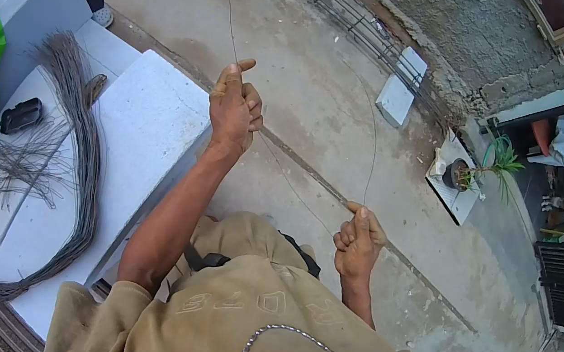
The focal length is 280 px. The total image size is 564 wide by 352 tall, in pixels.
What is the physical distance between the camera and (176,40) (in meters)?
1.320

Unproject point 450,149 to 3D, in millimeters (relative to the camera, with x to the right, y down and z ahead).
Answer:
(1190, -195, 1699)

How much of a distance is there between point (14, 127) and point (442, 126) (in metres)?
2.241

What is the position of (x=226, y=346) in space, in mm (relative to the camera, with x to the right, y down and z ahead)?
(-39, 125, 175)

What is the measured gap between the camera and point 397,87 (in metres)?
1.594

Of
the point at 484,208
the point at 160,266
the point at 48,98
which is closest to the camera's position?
the point at 160,266

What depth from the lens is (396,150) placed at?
5.455ft

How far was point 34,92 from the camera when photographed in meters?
0.360

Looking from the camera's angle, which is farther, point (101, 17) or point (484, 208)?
point (484, 208)

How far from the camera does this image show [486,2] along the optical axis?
1002 mm

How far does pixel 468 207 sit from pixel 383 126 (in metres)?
0.959

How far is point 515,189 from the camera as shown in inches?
72.20

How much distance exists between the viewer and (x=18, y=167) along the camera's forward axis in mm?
338

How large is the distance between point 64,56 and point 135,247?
1.346ft

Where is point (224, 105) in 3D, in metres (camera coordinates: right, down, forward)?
(-0.071, -0.089, 0.336)

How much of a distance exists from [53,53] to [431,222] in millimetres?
2086

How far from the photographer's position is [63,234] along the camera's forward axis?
35.7cm

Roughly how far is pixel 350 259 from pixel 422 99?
1.750 m

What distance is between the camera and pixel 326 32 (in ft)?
5.153

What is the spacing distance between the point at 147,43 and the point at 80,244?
1.298m

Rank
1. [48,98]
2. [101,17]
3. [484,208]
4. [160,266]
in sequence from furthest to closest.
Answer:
[484,208] → [101,17] → [48,98] → [160,266]

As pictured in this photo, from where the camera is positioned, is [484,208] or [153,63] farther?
[484,208]

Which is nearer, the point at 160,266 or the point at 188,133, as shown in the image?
the point at 160,266
